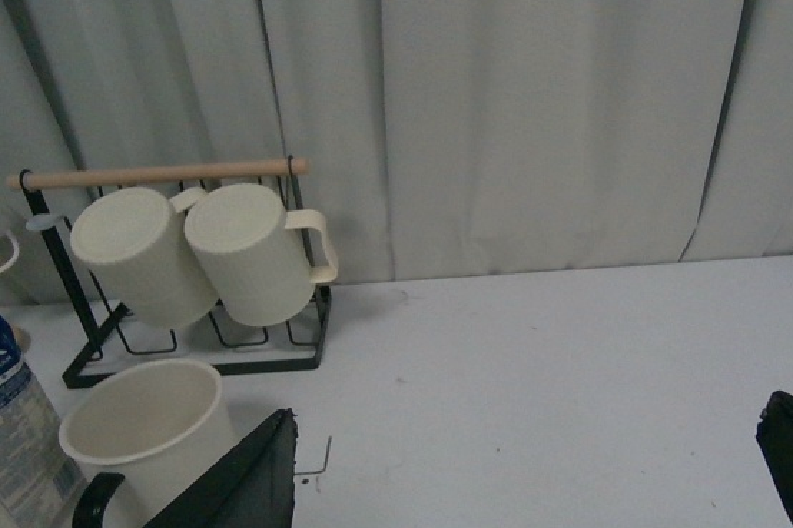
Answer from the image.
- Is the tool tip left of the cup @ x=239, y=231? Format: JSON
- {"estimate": false}
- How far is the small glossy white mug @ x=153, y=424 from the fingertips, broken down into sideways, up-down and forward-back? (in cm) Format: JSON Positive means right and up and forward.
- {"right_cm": -22.6, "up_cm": -21.9, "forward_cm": 22.3}
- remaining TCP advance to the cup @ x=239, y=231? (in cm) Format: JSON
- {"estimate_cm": 31.0}
